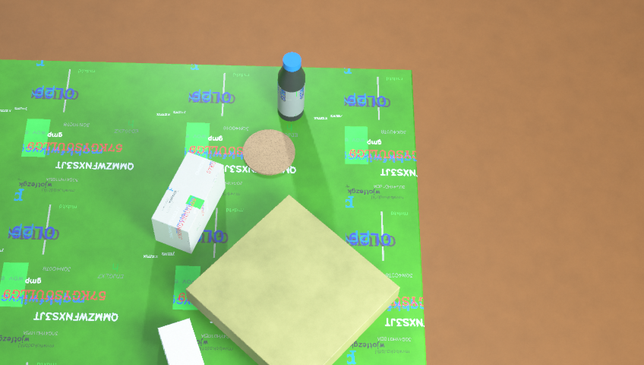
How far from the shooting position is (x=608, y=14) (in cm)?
311.4

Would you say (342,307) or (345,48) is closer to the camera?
(342,307)

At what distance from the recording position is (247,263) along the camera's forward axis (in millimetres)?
1694

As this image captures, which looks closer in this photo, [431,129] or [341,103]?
[341,103]

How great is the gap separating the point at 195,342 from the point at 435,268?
1.156 meters

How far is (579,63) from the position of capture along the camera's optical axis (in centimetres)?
302.1

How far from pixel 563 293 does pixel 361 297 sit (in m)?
1.131

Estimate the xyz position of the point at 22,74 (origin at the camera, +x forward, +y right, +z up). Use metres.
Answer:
(1.906, -0.529, 0.190)

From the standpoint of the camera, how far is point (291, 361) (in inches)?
63.62

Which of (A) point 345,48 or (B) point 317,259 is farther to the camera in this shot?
(A) point 345,48

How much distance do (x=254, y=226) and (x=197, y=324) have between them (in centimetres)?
18.0

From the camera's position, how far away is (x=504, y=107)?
2936 millimetres

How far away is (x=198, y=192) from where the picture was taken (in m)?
1.714

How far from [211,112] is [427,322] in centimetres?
97.1

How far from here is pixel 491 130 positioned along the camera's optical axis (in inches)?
114.05

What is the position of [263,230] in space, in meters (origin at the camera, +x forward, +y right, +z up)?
(1.725, -0.094, -0.076)

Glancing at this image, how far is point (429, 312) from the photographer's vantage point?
2.625m
